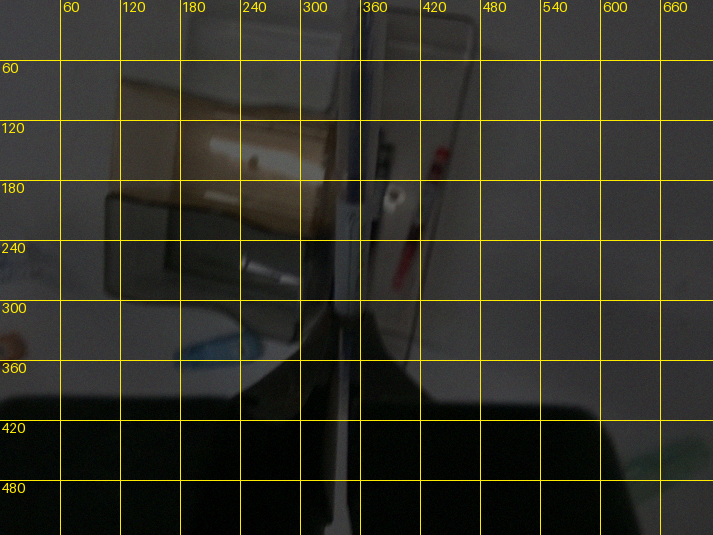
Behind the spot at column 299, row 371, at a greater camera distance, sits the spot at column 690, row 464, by 23.3 centimetres.
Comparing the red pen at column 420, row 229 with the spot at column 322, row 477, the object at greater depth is the red pen at column 420, row 229.
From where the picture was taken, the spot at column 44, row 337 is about 43.3 centimetres away.
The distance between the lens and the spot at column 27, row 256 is 40.8 centimetres.
